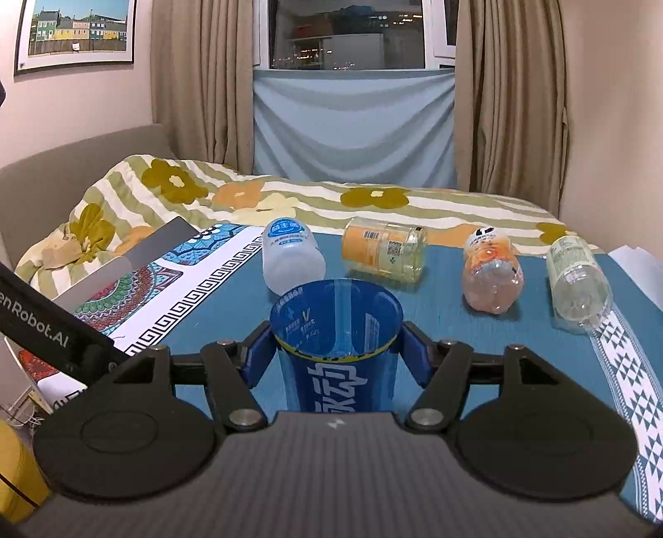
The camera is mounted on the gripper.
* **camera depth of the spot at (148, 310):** 0.289 m.
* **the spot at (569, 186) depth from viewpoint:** 1.113 m.
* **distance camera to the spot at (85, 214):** 0.882 m.
